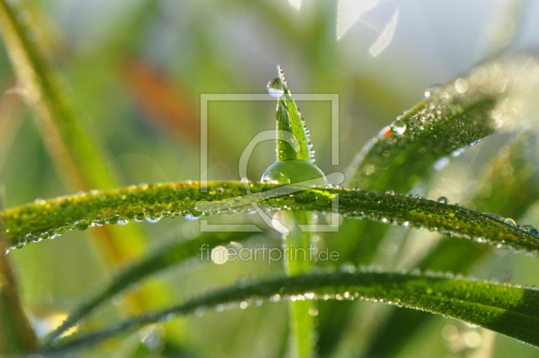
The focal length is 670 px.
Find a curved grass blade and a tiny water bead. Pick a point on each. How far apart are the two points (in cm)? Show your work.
Curved grass blade: at (143, 272), depth ≈ 6.3 cm
Tiny water bead: at (293, 173), depth ≈ 4.9 cm
Offset in the image plane ≈ 1.6 cm
Depth offset = 6.3 - 4.9 = 1.4 cm
Total distance = √(offset in the image plane² + depth offset²) = √(1.6² + 1.4²) = 2.1 cm
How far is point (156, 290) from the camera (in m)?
0.07
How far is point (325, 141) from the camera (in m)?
0.09
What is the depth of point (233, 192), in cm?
4.5
